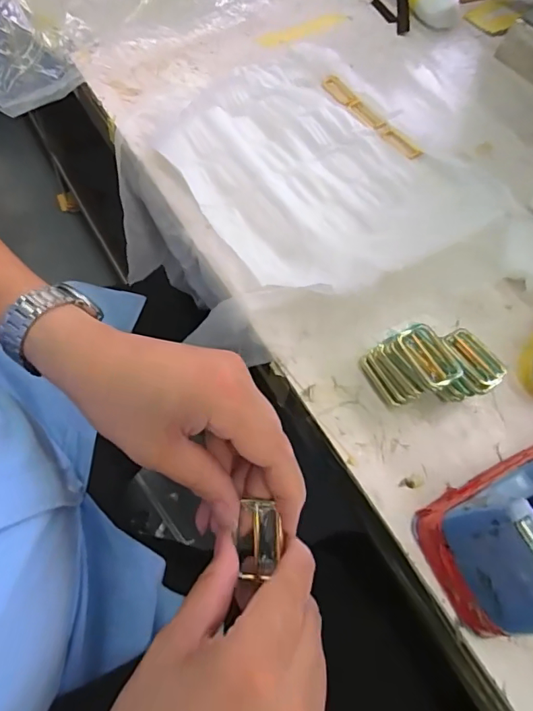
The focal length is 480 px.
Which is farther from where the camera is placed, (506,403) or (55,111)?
(55,111)

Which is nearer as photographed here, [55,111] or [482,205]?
[482,205]

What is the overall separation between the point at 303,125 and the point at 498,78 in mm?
275

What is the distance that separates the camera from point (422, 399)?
384 millimetres

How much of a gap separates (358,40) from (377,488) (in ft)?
1.753

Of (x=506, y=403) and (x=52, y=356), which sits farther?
(x=506, y=403)

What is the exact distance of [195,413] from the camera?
0.869 feet

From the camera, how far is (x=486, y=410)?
15.32 inches

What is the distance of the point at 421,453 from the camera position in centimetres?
37.1

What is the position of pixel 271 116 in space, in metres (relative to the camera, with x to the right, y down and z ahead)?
(0.005, -0.253, 0.474)

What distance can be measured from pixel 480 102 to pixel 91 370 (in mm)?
529

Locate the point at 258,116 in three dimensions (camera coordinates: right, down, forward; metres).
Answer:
(-0.009, -0.255, 0.475)

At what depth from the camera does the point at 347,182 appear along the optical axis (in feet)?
1.493

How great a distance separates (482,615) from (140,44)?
1.941 ft

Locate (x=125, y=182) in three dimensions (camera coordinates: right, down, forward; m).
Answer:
(-0.150, -0.185, 0.474)

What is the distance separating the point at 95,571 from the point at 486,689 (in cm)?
25.9

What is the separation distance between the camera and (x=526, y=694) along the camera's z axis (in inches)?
12.86

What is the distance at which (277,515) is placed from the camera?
11.73 inches

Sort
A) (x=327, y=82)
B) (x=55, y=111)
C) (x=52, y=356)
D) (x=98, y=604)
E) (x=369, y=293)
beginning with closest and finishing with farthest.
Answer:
(x=52, y=356), (x=98, y=604), (x=369, y=293), (x=327, y=82), (x=55, y=111)

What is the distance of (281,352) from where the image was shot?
1.251 feet

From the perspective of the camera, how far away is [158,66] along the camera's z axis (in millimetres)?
505

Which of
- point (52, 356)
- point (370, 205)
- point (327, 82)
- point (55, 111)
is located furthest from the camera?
point (55, 111)

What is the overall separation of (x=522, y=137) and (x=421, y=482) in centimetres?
40.3
